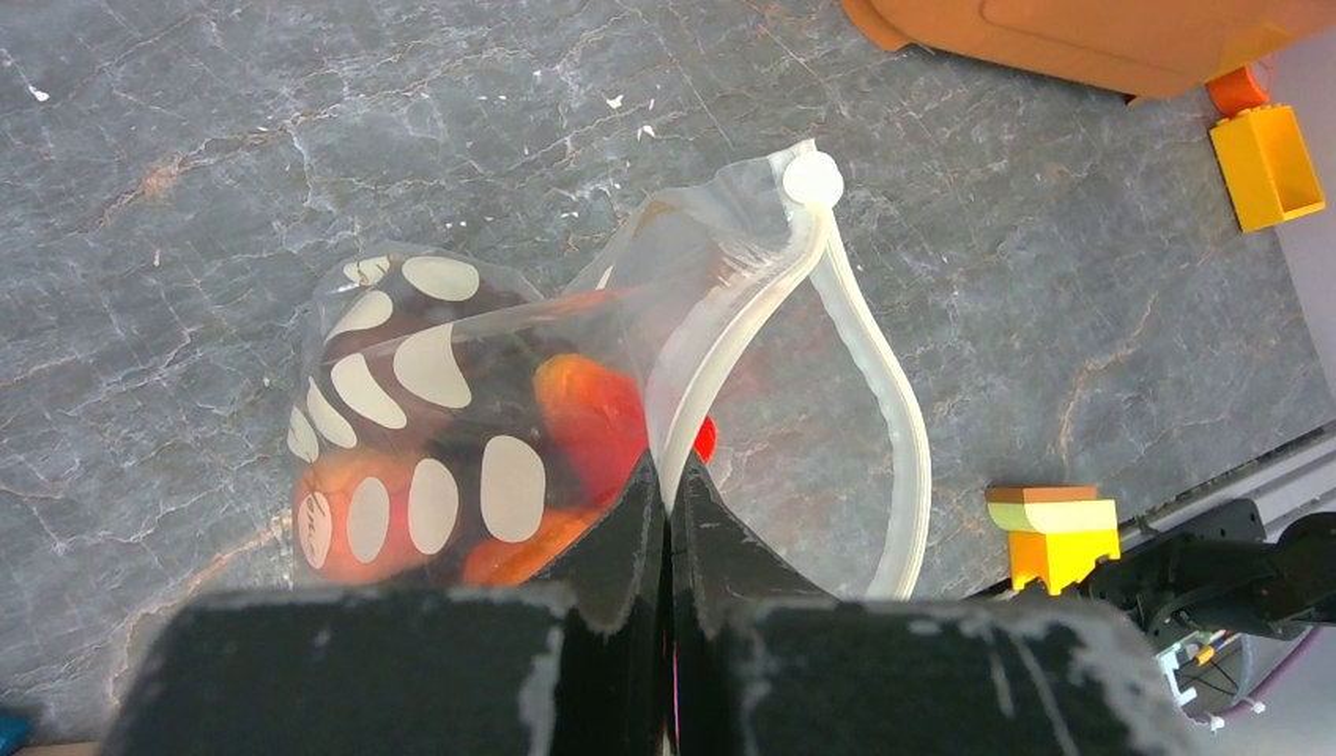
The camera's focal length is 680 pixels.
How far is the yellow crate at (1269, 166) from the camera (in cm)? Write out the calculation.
Physical size ≈ 10.0 cm
Edges: (1248, 109), (1285, 221)
Size in the image = √((1285 - 1248)² + (221 - 109)²) = 118 px
Depth = focal length · physical size / size in the image = 680 · 10.0 / 118 = 57.6 cm
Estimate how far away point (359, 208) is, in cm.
33.9
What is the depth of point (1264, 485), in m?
0.558
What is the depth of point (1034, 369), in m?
0.485
